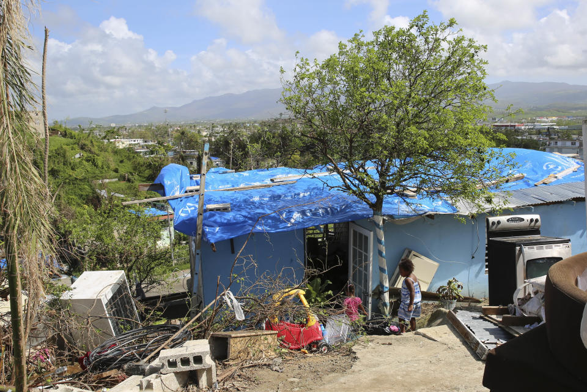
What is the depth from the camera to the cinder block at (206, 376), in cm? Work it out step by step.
Opposite edges: (211, 360), (211, 388)
True size across the line of sight ≈ 30.3 cm
Apparent size = 388 − 360 = 28 px
Focal length ≈ 410 px
Distance from the camera = focal length × true size / apparent size = 410 × 30.3 / 28 = 443.7 cm
